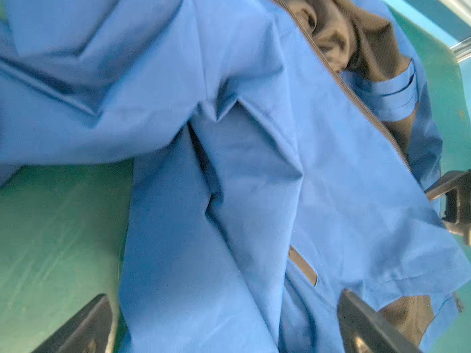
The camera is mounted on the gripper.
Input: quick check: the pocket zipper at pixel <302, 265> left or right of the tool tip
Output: right
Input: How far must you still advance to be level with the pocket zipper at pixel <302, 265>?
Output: 9.4 centimetres
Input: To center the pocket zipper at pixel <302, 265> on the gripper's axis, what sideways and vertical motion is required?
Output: right: 7.9 centimetres and down: 8.4 centimetres
